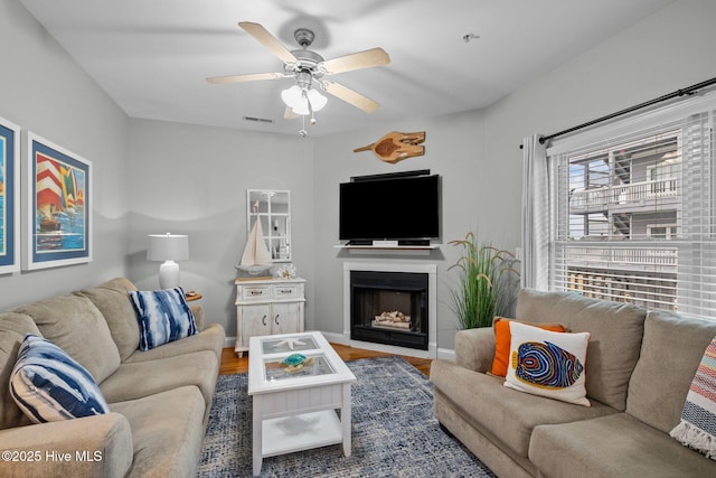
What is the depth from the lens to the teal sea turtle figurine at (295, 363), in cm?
225.2
